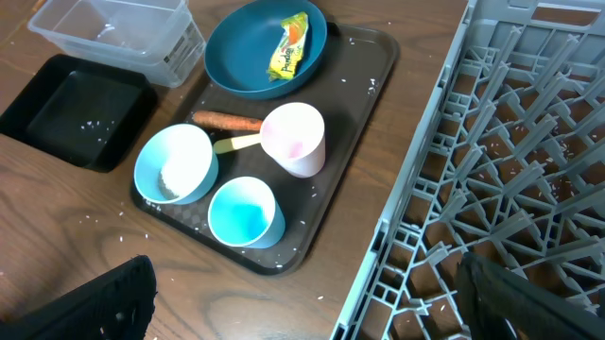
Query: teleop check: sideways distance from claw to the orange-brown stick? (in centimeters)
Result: 13.4 centimeters to the left
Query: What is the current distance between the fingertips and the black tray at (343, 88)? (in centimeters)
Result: 41.1 centimeters
